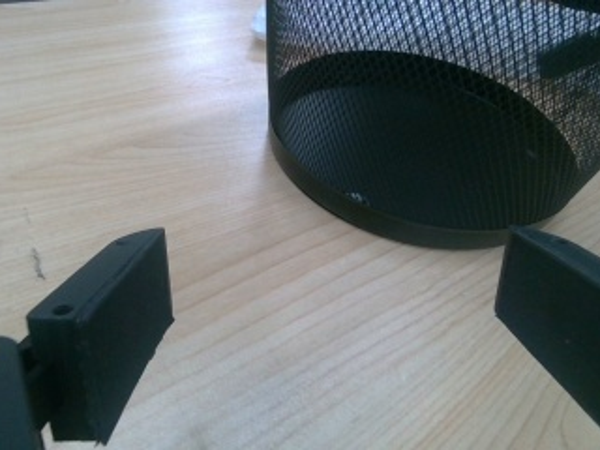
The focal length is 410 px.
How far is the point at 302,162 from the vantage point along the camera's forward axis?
0.218 metres

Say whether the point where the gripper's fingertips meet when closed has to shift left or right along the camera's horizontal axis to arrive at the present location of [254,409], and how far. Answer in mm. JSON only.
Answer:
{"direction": "left", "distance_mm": 24}

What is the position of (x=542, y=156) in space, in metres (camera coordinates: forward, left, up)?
(0.180, -0.107, 0.030)

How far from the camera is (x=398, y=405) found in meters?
0.153

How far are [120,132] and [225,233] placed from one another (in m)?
0.102

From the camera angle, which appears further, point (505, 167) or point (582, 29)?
point (505, 167)

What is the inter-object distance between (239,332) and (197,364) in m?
0.020

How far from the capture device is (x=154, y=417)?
13.8 centimetres

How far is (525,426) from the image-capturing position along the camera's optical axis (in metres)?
0.154

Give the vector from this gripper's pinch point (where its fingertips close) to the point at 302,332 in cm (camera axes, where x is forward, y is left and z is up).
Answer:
(5.4, 0.6, -3.7)

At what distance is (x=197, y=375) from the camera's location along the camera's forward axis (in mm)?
149

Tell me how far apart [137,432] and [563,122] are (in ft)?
0.663

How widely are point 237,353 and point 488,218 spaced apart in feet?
0.445

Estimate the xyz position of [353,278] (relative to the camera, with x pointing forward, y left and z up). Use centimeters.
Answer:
(18.9, -2.5, -2.5)

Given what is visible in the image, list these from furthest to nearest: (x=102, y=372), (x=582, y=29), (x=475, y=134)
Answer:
(x=475, y=134) → (x=582, y=29) → (x=102, y=372)

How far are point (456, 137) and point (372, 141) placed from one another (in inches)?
1.44

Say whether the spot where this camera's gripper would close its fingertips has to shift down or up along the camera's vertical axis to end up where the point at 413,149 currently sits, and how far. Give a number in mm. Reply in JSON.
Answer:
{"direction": "up", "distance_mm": 42}

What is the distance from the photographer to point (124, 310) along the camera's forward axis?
2.99 inches

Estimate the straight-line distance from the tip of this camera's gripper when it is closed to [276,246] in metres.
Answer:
0.085

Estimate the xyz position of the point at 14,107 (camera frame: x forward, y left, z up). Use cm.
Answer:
(24.3, 17.4, 7.1)

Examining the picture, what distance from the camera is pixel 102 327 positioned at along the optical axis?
6.8 cm

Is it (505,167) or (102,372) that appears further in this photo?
(505,167)

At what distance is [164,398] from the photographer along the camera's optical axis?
0.468 ft

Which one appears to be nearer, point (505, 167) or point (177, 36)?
point (505, 167)

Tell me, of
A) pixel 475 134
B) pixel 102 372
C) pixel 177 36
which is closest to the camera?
pixel 102 372

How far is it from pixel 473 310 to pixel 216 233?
0.125 metres

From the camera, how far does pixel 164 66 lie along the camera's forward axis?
29.9 centimetres
